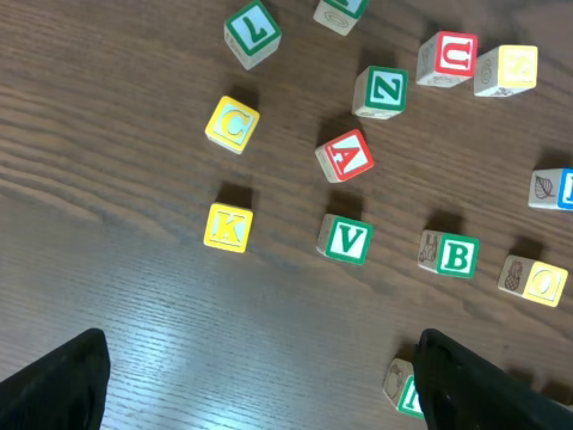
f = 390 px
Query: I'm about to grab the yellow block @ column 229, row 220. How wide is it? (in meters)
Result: 0.029m
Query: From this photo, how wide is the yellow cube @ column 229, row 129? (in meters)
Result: 0.030m
